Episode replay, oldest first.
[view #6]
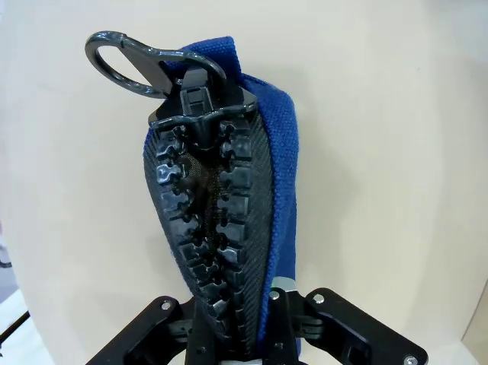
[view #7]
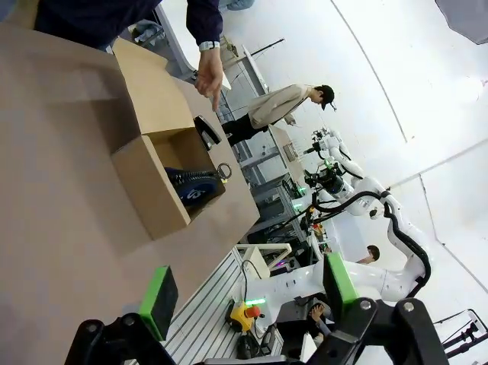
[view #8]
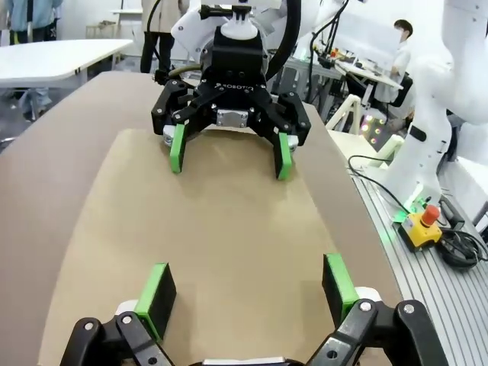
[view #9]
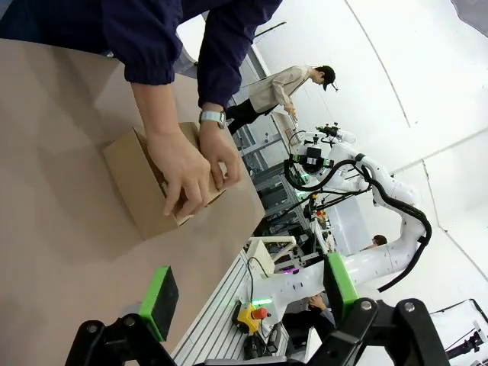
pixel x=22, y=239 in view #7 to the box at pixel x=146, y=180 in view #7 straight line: 24.7 cm.
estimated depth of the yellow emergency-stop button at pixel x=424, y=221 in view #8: 52.4 cm.
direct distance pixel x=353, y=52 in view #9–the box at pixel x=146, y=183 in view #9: 420.9 cm.
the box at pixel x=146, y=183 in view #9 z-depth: 43.7 cm.
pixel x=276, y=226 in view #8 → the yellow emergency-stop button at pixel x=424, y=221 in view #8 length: 49.6 cm.
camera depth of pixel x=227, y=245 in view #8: 18.7 cm.
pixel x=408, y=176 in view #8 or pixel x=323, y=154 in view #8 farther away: Pixel x=408, y=176 in view #8.
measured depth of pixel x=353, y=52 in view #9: 364.0 cm.
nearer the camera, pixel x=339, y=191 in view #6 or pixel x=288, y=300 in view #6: Pixel x=288, y=300 in view #6.
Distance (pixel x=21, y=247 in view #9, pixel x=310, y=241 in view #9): 283.7 cm.
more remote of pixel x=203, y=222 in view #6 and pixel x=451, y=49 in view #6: Pixel x=451, y=49 in view #6.
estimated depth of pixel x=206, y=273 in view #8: 16.8 cm.
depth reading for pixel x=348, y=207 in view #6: 18.0 cm.
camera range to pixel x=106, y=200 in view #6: 18.2 cm.
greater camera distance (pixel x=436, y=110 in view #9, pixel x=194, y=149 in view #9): Pixel x=436, y=110 in view #9.
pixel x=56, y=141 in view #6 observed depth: 17.3 cm.
